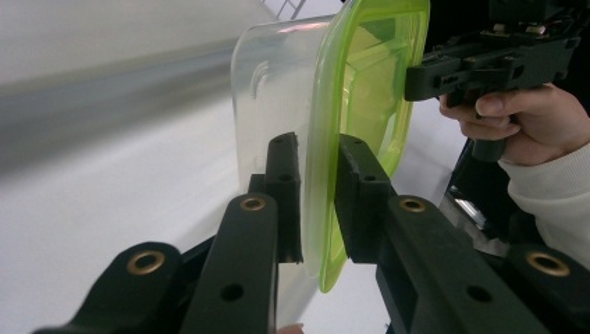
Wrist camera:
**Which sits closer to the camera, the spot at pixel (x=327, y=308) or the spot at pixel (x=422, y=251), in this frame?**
The spot at pixel (x=422, y=251).

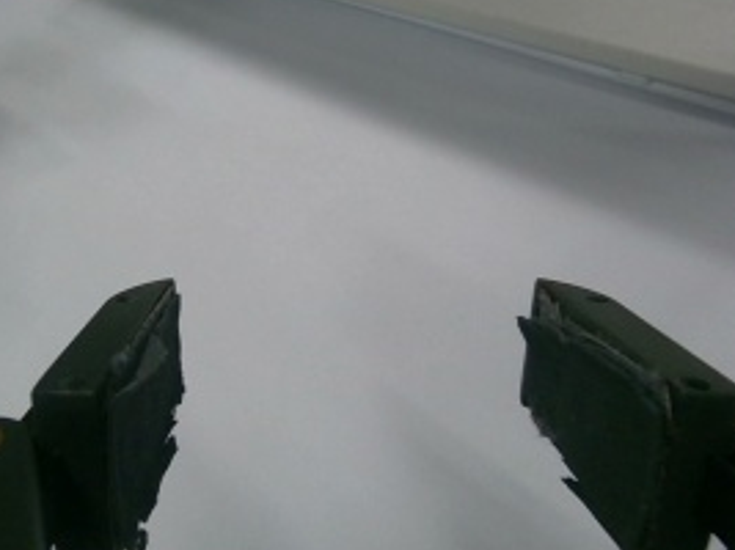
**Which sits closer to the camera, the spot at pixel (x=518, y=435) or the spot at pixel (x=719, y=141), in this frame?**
The spot at pixel (x=518, y=435).

